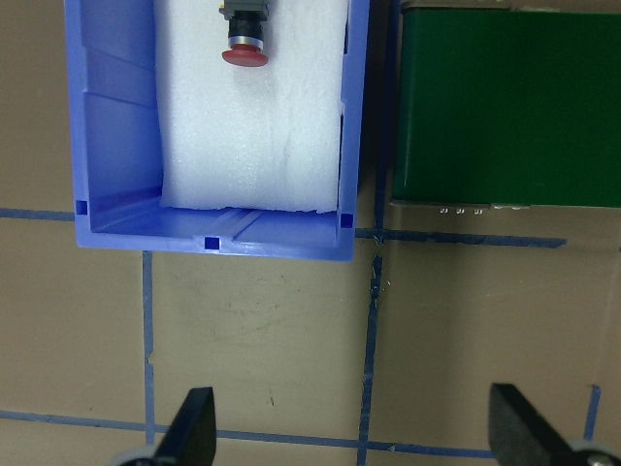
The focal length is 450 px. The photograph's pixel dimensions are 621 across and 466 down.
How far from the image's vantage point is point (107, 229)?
0.335 metres

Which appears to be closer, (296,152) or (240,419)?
(296,152)

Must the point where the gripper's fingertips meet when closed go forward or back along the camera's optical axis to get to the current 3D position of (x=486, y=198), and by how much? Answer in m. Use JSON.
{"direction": "forward", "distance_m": 0.206}

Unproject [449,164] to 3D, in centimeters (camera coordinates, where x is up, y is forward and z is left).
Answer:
(5.7, 36.3, -11.0)

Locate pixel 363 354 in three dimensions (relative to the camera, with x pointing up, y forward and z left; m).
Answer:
(-0.127, 0.477, -0.053)

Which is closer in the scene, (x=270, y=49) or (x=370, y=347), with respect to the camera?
(x=270, y=49)

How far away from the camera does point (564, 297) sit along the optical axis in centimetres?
45.3

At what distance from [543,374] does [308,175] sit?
1.057ft

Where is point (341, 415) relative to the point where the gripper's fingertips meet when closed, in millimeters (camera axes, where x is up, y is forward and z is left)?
(-139, 331, -18)

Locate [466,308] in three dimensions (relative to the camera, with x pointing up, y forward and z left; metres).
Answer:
(-0.075, 0.461, -0.157)

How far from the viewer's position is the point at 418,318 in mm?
466

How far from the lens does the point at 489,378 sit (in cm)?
47.4

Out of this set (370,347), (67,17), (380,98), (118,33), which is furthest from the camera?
(370,347)

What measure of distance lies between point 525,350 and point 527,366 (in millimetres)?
18

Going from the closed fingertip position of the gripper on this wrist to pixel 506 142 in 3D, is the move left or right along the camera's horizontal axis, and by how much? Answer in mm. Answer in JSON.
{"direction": "right", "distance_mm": 142}

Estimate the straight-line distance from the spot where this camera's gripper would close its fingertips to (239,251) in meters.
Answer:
0.176

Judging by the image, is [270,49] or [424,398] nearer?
[270,49]

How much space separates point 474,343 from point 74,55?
1.431 ft

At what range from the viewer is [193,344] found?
0.486 metres

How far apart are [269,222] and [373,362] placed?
0.199 m

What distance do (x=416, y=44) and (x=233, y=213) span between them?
211 mm

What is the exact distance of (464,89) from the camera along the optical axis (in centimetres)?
35.4

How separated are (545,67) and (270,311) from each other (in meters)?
0.333

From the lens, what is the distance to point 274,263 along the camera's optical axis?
46.3cm

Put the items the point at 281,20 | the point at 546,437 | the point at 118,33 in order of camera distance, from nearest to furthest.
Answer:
1. the point at 546,437
2. the point at 118,33
3. the point at 281,20

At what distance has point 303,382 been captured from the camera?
0.487 meters

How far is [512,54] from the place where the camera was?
0.347 meters
